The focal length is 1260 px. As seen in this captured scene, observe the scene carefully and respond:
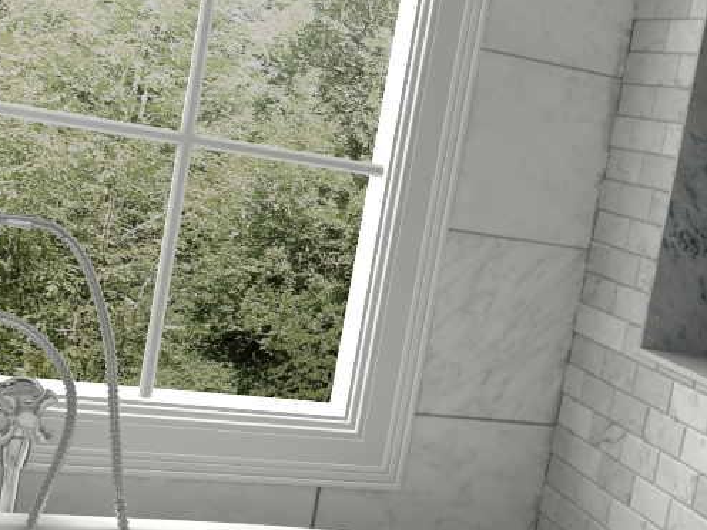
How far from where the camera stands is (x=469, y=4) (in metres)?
2.47

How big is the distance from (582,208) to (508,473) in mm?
586

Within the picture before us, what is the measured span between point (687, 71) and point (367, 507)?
1083 mm

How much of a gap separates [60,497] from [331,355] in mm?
5580

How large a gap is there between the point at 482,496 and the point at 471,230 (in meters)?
0.57

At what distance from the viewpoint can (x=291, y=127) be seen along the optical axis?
7.65m

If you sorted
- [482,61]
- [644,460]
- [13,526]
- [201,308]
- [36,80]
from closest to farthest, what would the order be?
[13,526], [644,460], [482,61], [36,80], [201,308]

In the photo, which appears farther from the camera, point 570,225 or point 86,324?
point 86,324

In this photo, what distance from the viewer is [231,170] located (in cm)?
759

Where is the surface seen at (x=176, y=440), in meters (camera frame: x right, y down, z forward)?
(-0.33, 0.33, 2.45)

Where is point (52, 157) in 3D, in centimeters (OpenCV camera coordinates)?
(-168, -60, 728)

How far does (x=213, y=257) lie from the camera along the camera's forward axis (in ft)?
25.1

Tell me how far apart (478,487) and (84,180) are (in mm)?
5112

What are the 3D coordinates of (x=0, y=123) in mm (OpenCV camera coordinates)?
(-1929, -782, 7177)

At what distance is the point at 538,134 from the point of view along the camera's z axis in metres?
2.56

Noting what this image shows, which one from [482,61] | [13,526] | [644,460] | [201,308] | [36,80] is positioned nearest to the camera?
[13,526]

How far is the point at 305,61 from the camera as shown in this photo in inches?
299

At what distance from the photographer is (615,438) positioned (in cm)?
245

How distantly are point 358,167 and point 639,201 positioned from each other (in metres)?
0.56

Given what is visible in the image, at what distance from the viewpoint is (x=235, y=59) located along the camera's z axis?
24.5ft

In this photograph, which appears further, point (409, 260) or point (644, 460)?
point (409, 260)

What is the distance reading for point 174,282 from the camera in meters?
7.61

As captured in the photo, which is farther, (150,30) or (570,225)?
(150,30)
